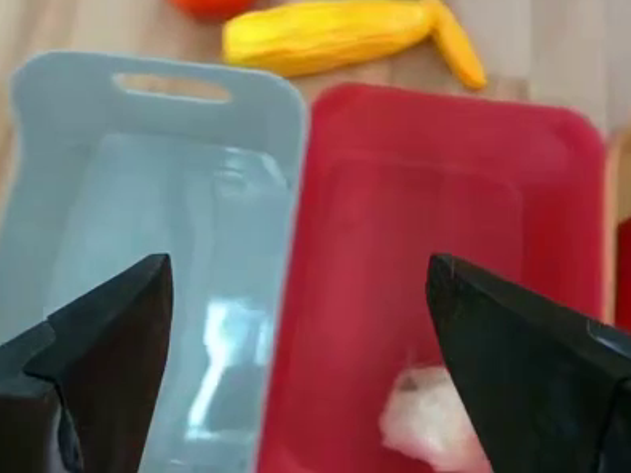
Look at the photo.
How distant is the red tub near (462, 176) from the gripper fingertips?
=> 20.2 cm
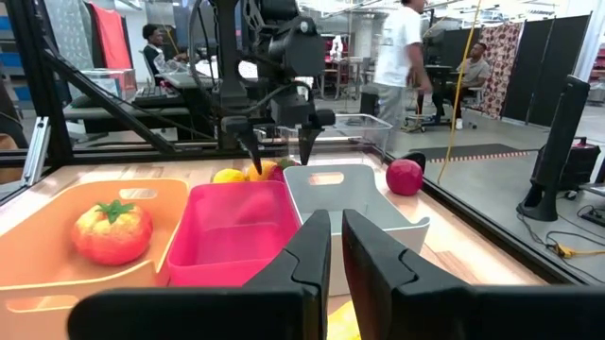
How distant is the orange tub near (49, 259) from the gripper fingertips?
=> 36.1 cm
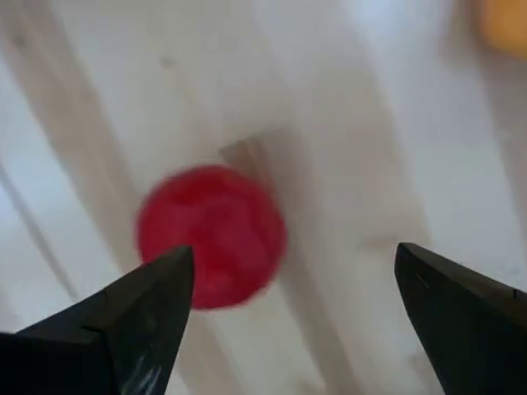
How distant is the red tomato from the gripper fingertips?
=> 5.6 cm
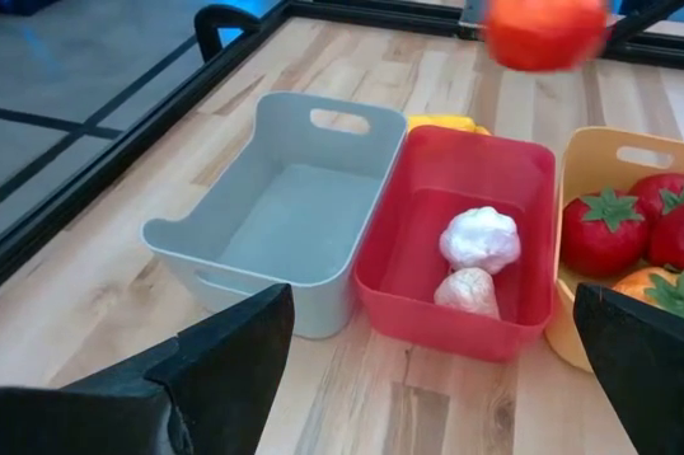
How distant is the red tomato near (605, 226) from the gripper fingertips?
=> 24.0 cm
